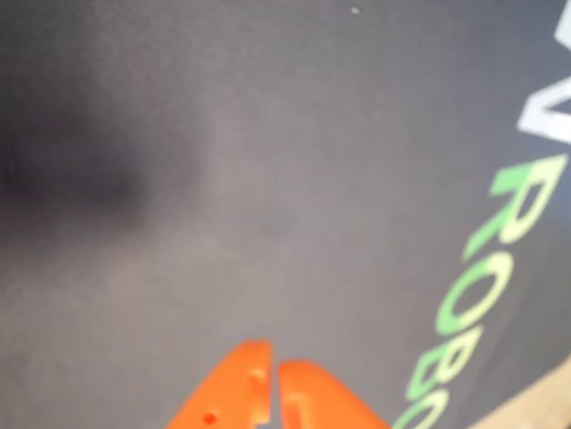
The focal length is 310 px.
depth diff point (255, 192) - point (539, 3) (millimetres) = -69
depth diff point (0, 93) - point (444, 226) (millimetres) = -208
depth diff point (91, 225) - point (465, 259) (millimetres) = -223
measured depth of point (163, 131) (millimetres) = 152
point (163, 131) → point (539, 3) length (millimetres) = 307
